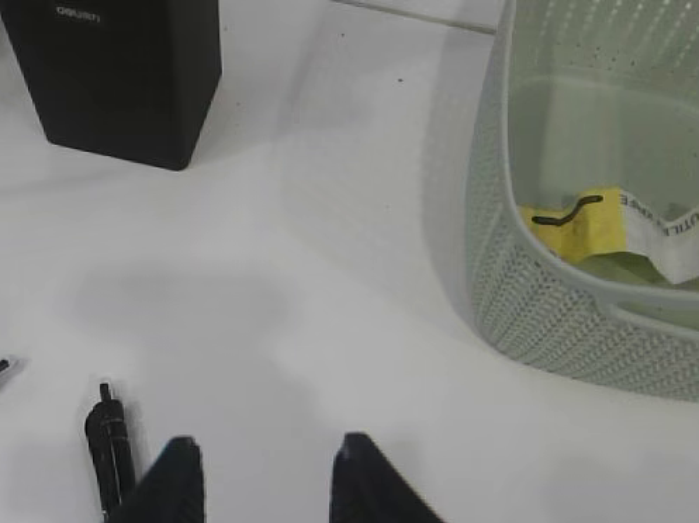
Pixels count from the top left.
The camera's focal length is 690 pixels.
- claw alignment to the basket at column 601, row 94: right 183mm, up 25mm
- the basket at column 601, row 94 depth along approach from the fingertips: 277mm
